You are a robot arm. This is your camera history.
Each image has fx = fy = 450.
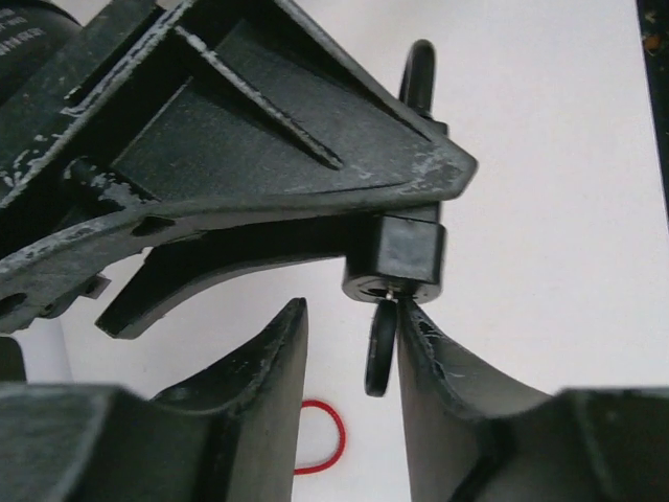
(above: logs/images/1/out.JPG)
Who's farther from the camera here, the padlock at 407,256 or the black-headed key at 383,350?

black-headed key

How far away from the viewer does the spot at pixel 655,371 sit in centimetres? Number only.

25.1

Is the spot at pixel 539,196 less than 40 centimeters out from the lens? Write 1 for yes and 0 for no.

1

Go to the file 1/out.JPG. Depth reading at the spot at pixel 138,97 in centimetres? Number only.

10.3

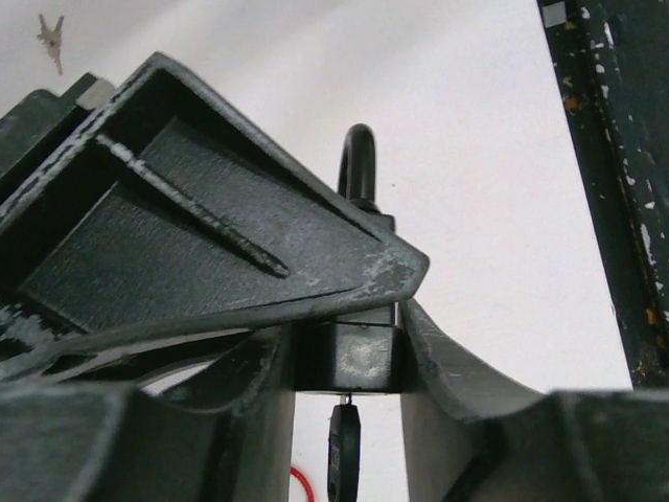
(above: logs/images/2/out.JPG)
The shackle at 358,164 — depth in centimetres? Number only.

13.2

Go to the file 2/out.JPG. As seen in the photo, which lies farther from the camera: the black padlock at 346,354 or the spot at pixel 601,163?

spot at pixel 601,163

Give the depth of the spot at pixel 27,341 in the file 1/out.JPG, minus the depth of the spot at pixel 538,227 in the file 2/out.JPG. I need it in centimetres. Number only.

34.0

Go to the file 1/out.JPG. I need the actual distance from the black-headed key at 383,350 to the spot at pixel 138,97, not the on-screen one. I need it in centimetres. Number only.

9.3

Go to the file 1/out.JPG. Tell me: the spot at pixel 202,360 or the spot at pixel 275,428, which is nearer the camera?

spot at pixel 275,428

